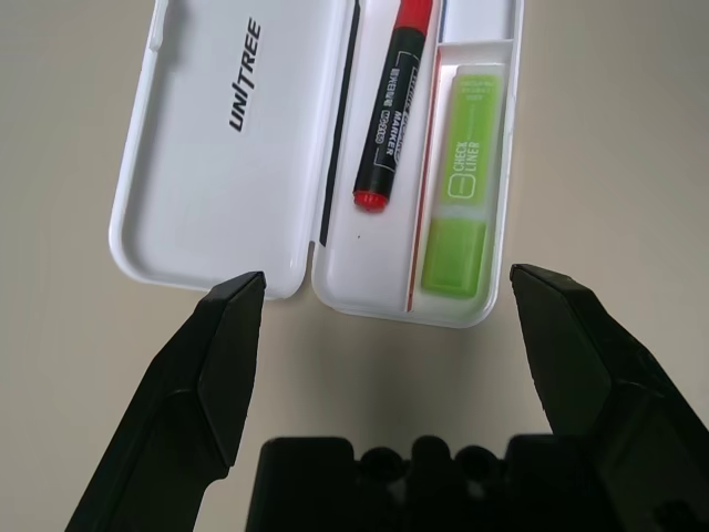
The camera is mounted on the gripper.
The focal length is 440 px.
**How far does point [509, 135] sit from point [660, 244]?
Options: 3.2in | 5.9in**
3.2in

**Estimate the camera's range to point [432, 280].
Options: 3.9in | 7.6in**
7.6in

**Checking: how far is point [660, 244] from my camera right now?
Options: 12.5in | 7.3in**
7.3in

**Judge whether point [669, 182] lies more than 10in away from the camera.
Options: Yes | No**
No

